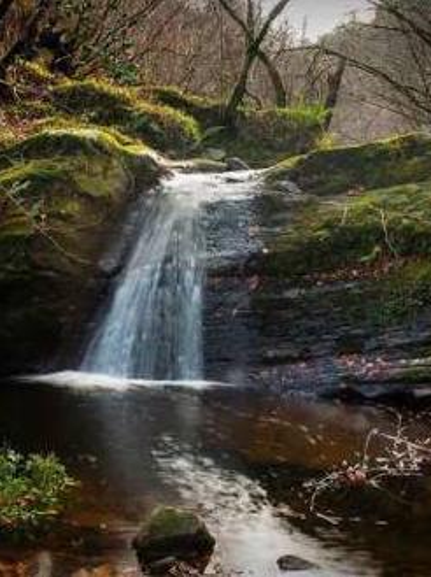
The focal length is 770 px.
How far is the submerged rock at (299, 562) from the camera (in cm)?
549.6
